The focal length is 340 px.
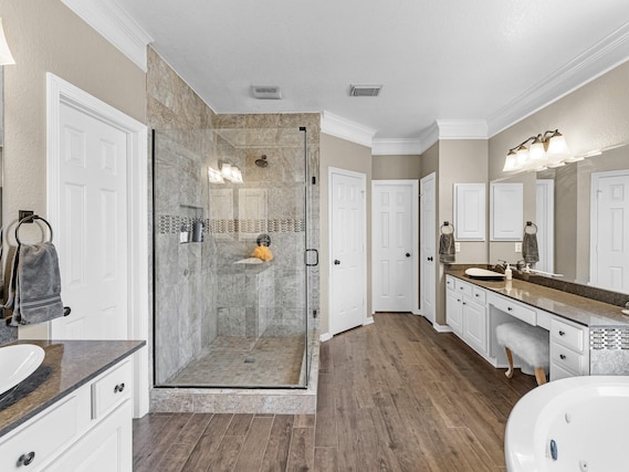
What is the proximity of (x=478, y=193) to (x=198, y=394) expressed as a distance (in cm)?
380

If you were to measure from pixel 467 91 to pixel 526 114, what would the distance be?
28.1 inches

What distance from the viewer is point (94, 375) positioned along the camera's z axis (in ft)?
3.84

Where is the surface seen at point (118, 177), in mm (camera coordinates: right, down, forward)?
(-1310, -392, 2273)

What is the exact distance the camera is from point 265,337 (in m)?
3.55

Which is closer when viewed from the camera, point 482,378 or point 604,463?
point 604,463

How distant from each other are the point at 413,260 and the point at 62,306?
14.9 feet

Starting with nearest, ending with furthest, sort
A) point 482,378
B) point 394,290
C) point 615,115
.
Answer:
point 615,115 < point 482,378 < point 394,290

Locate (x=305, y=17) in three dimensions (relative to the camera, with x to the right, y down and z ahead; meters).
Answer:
(-0.06, -1.40, 2.19)

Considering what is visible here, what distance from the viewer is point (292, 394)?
8.11 feet

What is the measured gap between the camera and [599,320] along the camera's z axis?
207 centimetres

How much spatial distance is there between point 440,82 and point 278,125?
5.86ft

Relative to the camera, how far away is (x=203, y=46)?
2.53 m

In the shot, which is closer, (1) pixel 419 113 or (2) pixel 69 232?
(2) pixel 69 232

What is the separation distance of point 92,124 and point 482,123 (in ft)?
13.6

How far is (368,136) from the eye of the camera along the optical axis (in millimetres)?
4715

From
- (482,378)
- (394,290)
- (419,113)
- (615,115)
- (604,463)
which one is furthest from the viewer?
(394,290)

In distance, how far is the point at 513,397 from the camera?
2.74m

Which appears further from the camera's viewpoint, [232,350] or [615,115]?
[232,350]

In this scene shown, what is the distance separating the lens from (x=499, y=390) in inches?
112

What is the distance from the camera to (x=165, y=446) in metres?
2.10

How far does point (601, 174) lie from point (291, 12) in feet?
8.09

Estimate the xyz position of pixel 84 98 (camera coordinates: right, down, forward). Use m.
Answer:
(-1.26, -0.75, 1.86)
